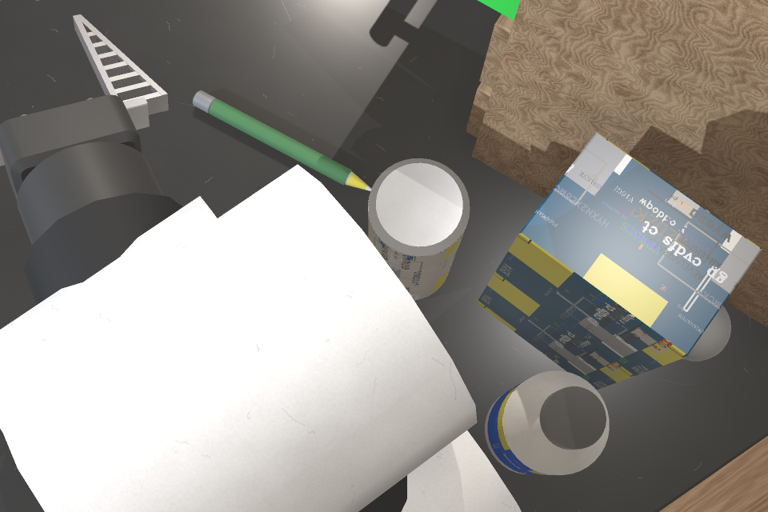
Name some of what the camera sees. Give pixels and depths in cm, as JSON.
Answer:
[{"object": "box", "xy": [616, 270], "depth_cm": 42.0}, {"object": "can", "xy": [418, 222], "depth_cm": 47.2}]

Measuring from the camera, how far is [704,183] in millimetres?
473

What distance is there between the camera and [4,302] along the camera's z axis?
1.955ft

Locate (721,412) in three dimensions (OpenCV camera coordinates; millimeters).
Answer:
(214, 99, 585)

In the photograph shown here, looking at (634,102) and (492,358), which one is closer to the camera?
(634,102)

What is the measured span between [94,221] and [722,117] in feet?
0.939

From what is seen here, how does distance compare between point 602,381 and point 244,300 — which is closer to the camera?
point 244,300

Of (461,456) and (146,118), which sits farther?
(146,118)

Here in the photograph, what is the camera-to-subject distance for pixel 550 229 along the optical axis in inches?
16.69

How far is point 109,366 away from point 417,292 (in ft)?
1.033

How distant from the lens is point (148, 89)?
1.696 ft

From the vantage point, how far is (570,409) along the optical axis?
0.446m

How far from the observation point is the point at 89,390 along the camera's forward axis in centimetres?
26.7

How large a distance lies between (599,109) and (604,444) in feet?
0.570

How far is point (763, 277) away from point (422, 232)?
21.2cm

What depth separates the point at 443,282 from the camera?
1.956 feet

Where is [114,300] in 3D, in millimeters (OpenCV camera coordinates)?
(-86, 14, 293)

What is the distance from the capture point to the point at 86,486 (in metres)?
0.258
